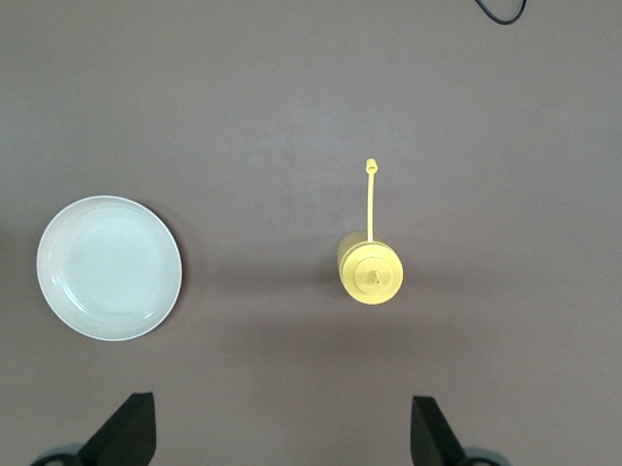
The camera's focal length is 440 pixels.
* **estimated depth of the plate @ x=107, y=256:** 60.0 cm.
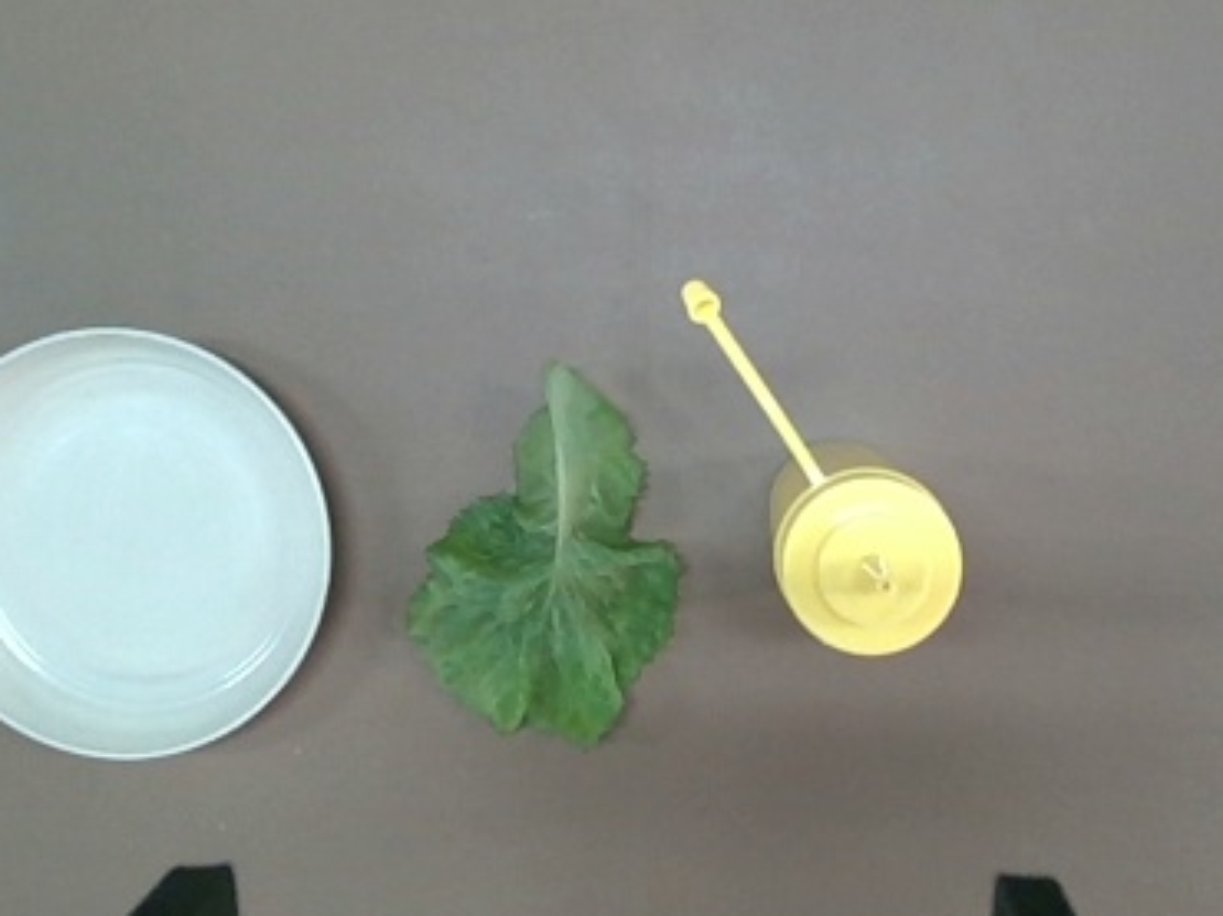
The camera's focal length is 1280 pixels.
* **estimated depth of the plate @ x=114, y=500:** 59.6 cm.
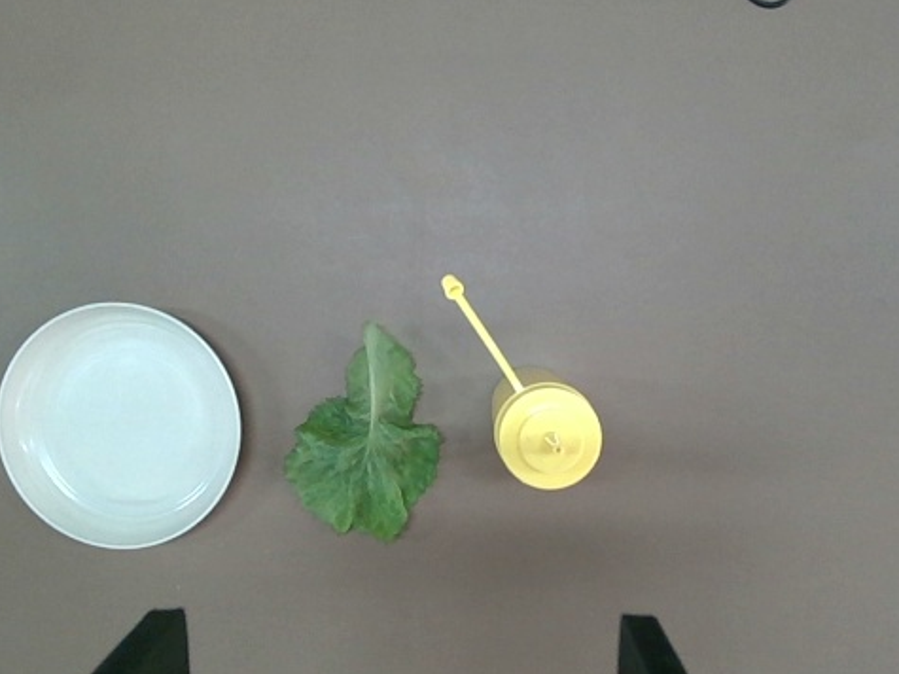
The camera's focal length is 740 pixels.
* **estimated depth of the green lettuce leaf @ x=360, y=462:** 58.4 cm.
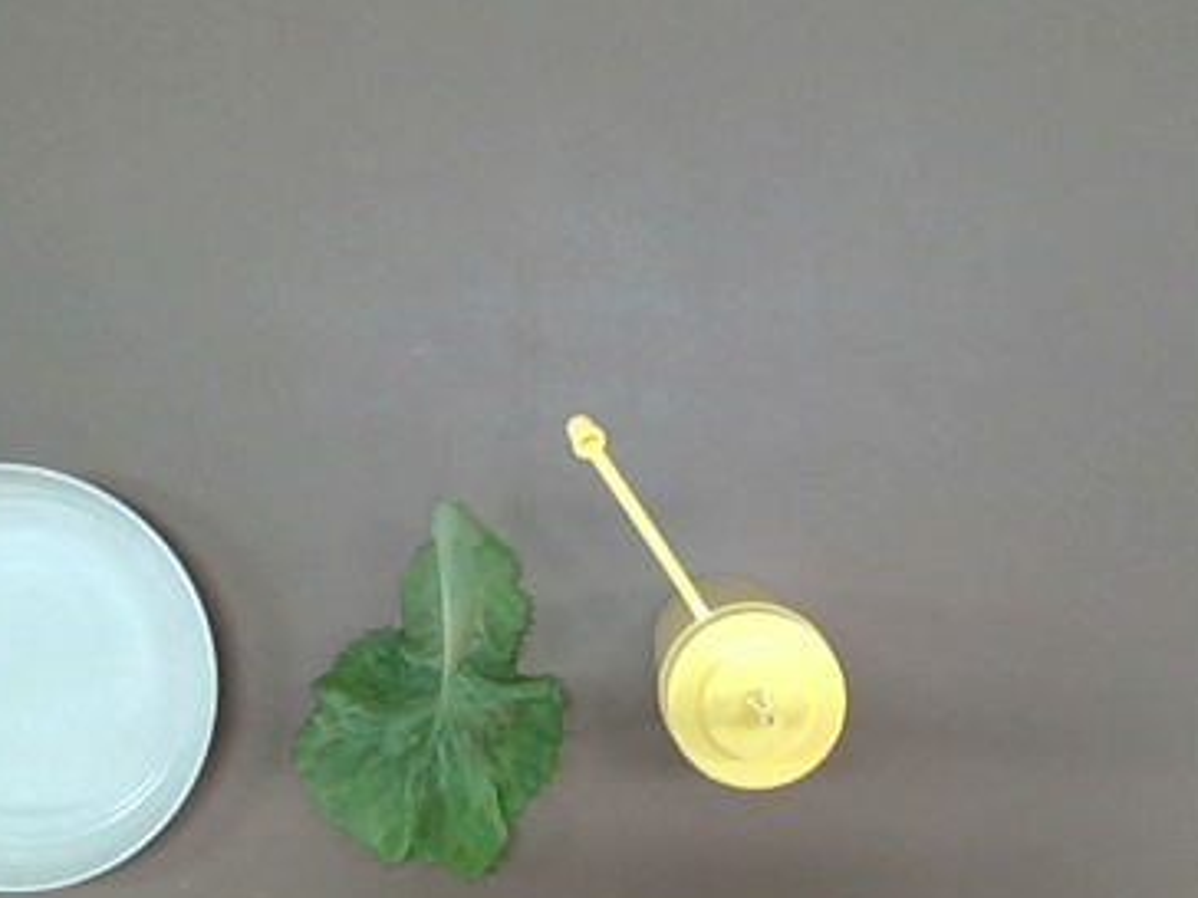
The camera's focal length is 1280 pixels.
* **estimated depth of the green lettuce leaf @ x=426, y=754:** 58.5 cm.
